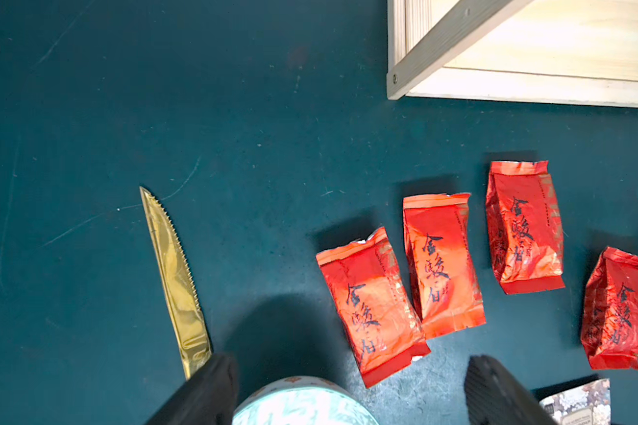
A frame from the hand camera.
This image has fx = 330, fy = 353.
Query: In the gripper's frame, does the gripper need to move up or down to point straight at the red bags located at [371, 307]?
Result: down
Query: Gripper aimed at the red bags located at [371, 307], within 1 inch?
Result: no
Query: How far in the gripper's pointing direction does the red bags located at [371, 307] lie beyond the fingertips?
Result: 4 inches
